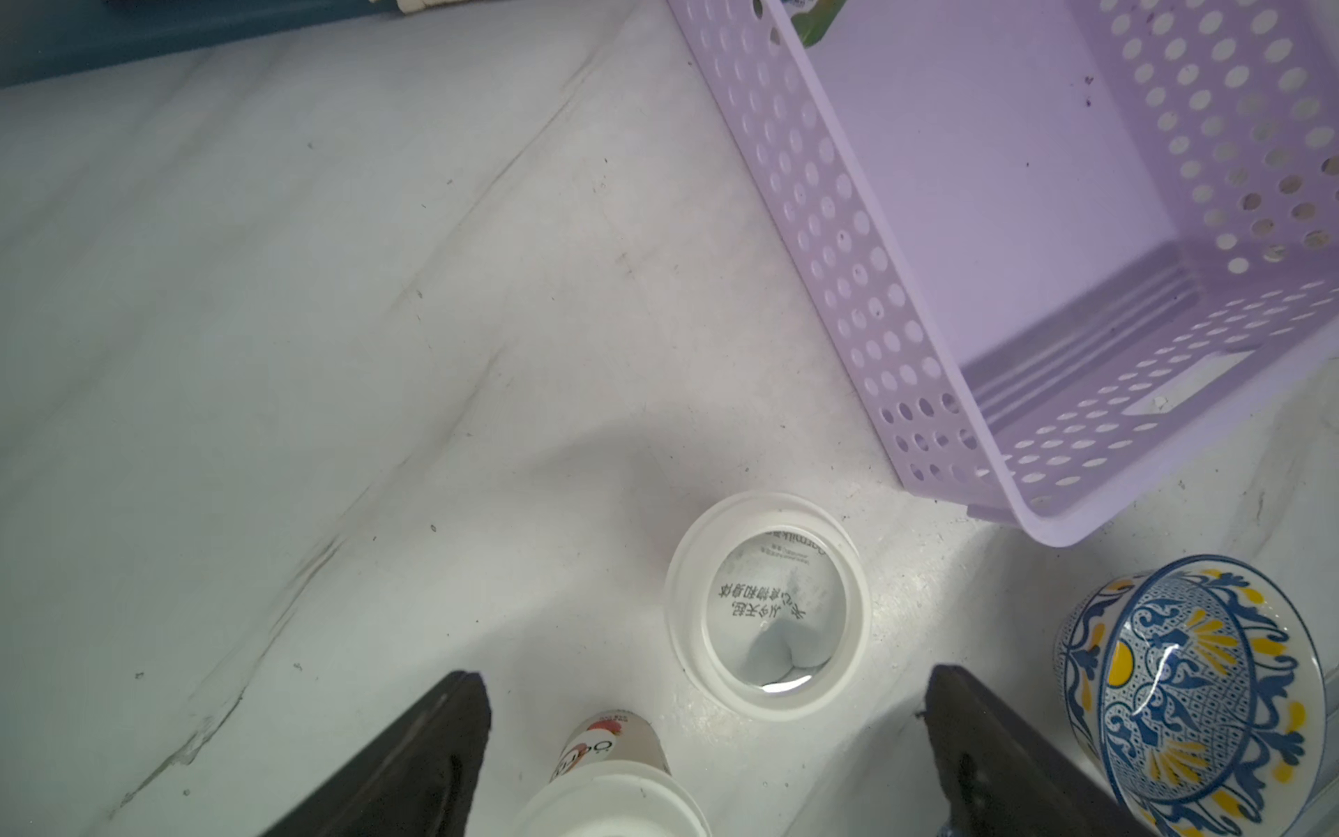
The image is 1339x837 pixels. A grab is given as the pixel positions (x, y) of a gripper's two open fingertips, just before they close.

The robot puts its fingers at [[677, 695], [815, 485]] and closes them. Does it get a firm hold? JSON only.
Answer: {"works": true}

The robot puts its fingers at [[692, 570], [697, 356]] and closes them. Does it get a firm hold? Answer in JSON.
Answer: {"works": false, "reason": "finger_hits_object"}

